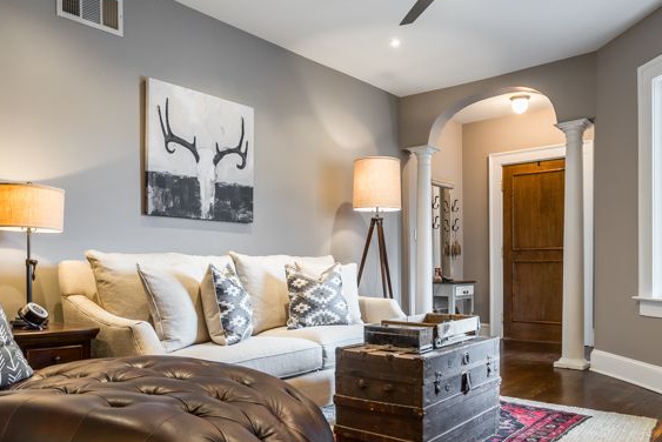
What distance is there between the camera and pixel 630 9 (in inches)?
154

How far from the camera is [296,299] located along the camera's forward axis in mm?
3519

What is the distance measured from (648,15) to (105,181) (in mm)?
3888

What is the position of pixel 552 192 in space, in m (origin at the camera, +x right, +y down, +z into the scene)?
(2.53, -0.31, 6.22)

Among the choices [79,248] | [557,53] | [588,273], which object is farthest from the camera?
[588,273]

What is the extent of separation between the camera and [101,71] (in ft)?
11.3

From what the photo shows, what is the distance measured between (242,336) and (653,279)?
9.73ft

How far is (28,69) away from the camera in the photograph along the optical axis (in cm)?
311

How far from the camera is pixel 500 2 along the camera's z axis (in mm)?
3789

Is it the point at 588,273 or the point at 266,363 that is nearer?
the point at 266,363

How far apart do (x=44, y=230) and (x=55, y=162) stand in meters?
0.58

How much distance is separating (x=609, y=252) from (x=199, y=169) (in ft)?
10.7

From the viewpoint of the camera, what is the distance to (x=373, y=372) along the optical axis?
223 centimetres

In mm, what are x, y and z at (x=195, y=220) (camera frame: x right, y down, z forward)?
(-935, 11, 3869)

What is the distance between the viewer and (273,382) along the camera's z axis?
179 centimetres

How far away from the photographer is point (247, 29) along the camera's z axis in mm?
4308

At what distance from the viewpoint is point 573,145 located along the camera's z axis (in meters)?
4.75

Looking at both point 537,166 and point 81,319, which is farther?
point 537,166

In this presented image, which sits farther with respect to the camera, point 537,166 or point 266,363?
point 537,166

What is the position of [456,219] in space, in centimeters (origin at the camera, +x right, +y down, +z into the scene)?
(159, 0, 689)

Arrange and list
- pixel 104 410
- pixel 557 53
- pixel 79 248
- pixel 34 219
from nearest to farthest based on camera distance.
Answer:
pixel 104 410
pixel 34 219
pixel 79 248
pixel 557 53

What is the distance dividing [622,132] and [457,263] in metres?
2.95

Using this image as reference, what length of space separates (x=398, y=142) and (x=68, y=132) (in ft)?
11.2
